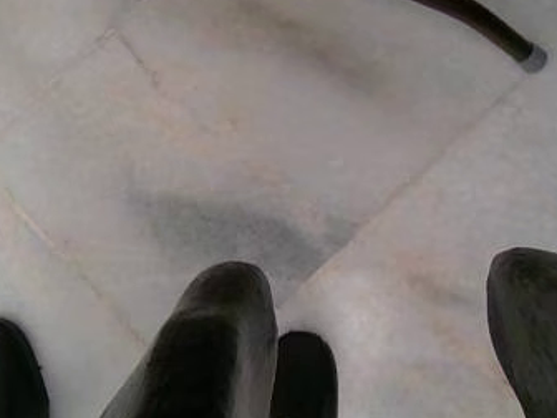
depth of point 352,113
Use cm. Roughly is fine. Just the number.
65
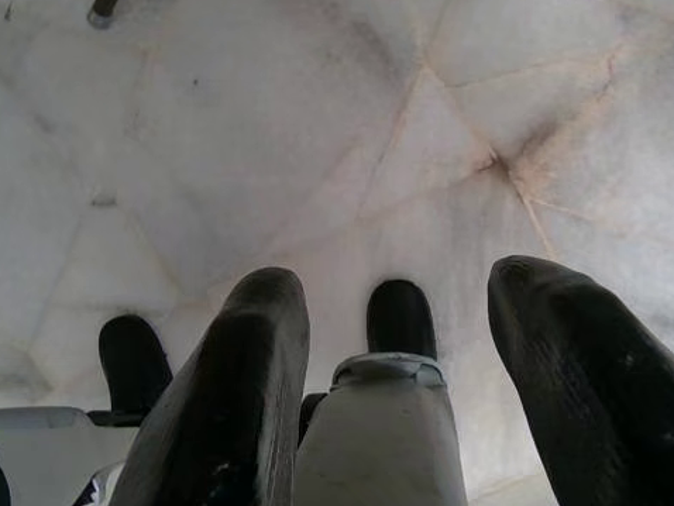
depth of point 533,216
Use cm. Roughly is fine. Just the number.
61
